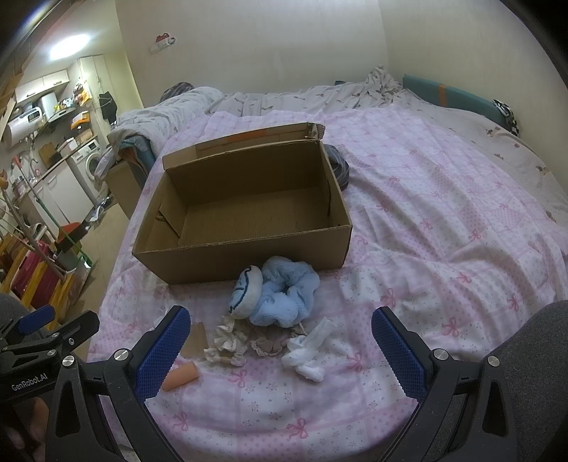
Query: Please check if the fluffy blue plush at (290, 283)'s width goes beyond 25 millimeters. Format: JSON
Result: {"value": true}
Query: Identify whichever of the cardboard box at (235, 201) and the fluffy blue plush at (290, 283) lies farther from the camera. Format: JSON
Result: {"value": "cardboard box"}
